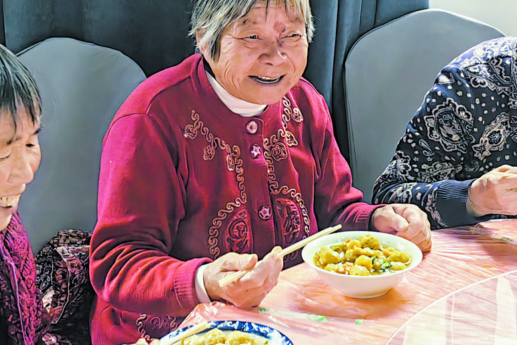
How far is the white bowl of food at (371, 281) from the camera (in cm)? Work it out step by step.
Endpoints: (301, 256), (422, 256)
Physical size: about 21.8 cm
Apparent size = 422 - 301 = 121 px
Focal length: about 670 px
Depth = focal length * physical size / apparent size = 670 * 21.8 / 121 = 120.7 cm
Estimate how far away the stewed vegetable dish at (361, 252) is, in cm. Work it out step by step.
Endpoints: (313, 257), (410, 257)
Physical size: about 17.4 cm
Apparent size = 410 - 313 = 97 px
Depth = focal length * physical size / apparent size = 670 * 17.4 / 97 = 120.2 cm
